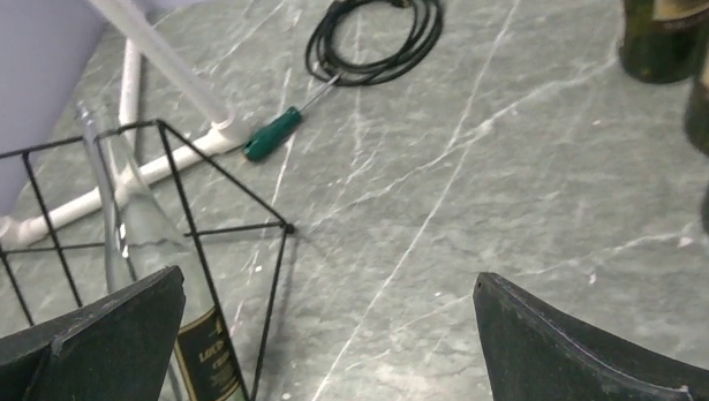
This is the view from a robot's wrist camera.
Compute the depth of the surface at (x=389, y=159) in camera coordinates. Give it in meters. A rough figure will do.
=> 0.54 m
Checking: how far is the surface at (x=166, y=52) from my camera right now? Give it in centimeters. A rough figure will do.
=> 51 cm
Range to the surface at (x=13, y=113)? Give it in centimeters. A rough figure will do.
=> 81 cm
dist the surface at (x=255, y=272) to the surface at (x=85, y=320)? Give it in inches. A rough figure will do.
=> 18 in
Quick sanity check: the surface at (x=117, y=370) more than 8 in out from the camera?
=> No
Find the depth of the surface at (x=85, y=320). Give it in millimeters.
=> 98 mm
